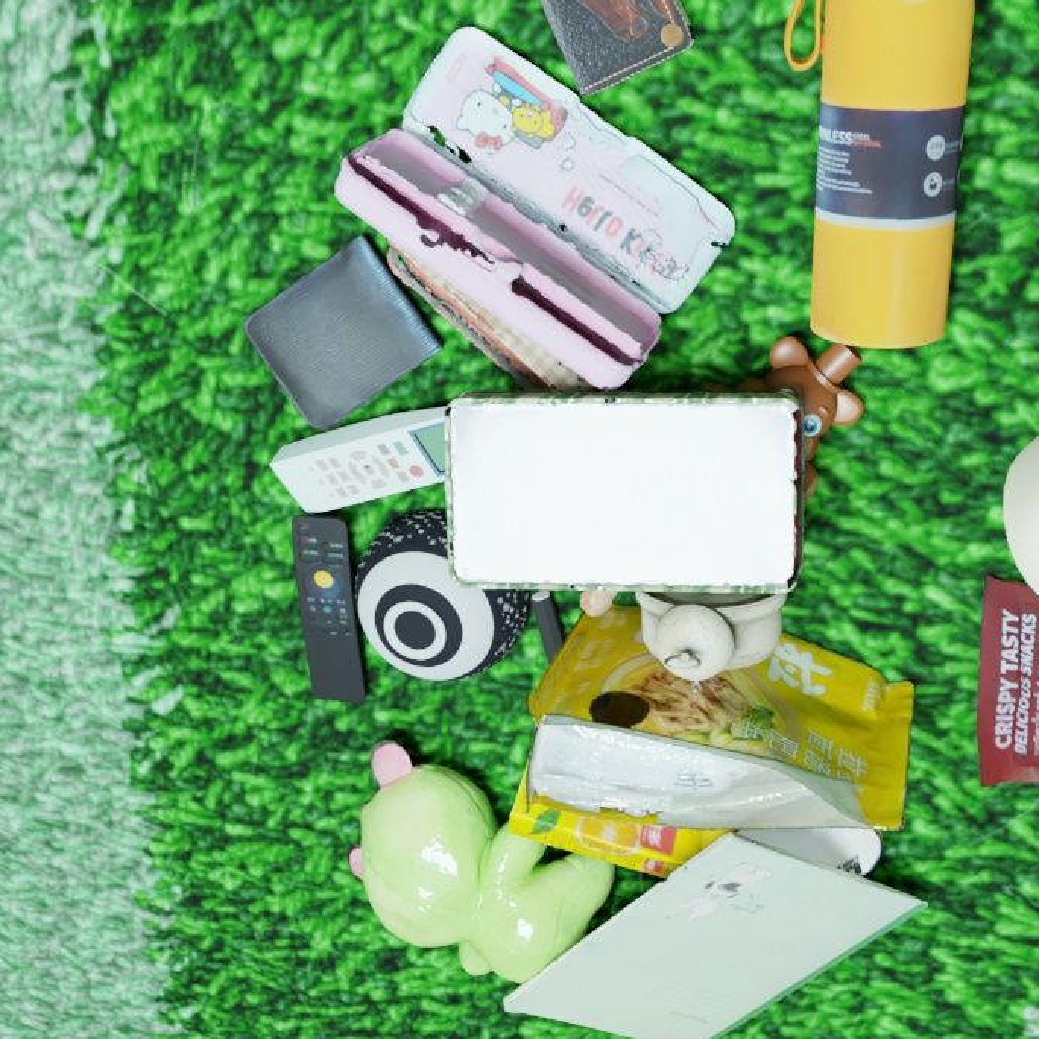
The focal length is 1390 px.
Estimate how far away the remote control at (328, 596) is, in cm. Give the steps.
Edges: (317, 515), (339, 700)
Physical size parallel to the image plane ≈ 13.0 cm
Size in the image = √((339 - 317)² + (700 - 515)²) = 186 px
Distance from the camera = focal length × physical size / size in the image = 1390 × 13.0 / 186 = 97.2 cm
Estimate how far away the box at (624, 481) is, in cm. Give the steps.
Edges: (445, 493), (800, 493)
Physical size parallel to the image plane ≈ 20.4 cm
Size in the image = 800 - 445 = 355 px
Distance from the camera = focal length × physical size / size in the image = 1390 × 20.4 / 355 = 79.9 cm
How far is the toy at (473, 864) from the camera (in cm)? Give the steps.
Edges: (371, 756), (606, 901)
Physical size parallel to the image plane ≈ 19.8 cm
Size in the image = √((606 - 371)² + (901 - 756)²) = 276 px
Distance from the camera = focal length × physical size / size in the image = 1390 × 19.8 / 276 = 99.7 cm
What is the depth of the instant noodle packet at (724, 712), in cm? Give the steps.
Edges: (550, 662), (906, 775)
Physical size parallel to the image plane ≈ 23.0 cm
Size in the image = √((906 - 550)² + (775 - 662)²) = 374 px
Distance from the camera = focal length × physical size / size in the image = 1390 × 23.0 / 374 = 85.5 cm
